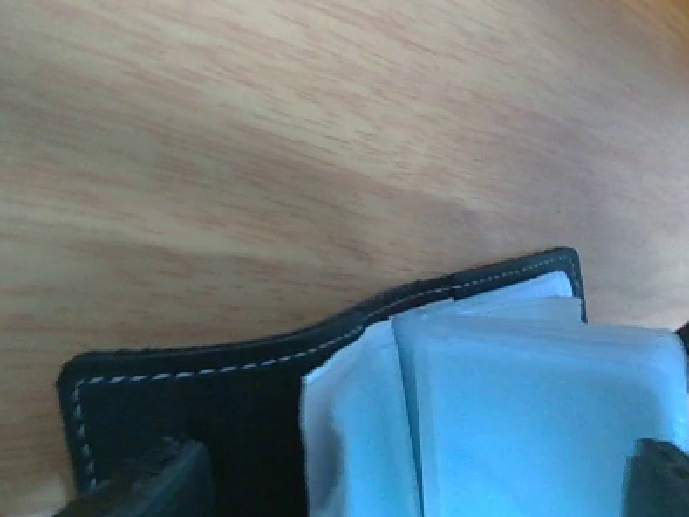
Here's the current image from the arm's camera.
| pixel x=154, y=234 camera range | 118 mm |
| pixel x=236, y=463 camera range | 115 mm |
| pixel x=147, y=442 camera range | 109 mm |
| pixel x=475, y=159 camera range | 173 mm |
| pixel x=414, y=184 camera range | 158 mm |
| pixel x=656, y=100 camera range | 244 mm |
